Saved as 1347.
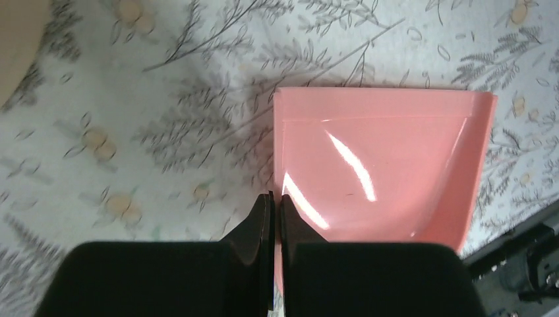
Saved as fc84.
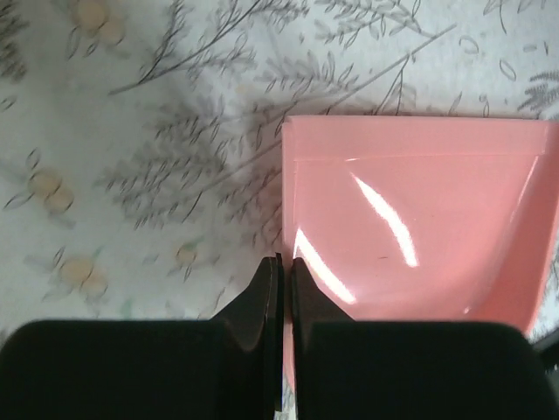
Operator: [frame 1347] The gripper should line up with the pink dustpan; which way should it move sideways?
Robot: right
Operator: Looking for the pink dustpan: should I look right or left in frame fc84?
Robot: right
